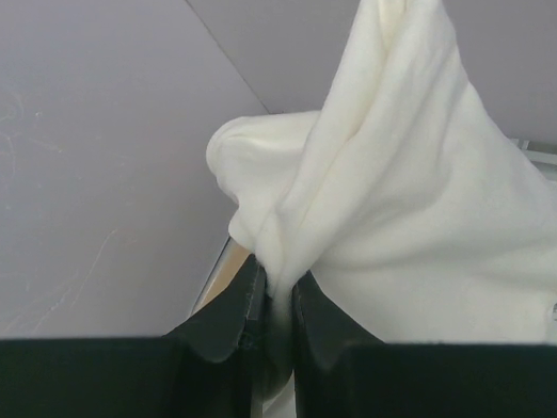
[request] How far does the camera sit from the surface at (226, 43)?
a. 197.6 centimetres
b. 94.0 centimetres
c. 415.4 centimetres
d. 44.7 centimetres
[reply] d. 44.7 centimetres
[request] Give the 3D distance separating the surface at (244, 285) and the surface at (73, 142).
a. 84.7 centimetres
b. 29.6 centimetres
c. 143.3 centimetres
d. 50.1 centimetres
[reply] b. 29.6 centimetres
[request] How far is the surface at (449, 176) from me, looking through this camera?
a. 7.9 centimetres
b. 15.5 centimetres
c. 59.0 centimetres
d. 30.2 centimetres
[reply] b. 15.5 centimetres
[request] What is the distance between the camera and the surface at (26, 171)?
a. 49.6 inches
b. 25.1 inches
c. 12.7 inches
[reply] c. 12.7 inches
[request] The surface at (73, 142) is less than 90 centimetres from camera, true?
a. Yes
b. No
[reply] a. Yes
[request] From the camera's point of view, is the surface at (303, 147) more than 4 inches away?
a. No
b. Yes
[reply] b. Yes
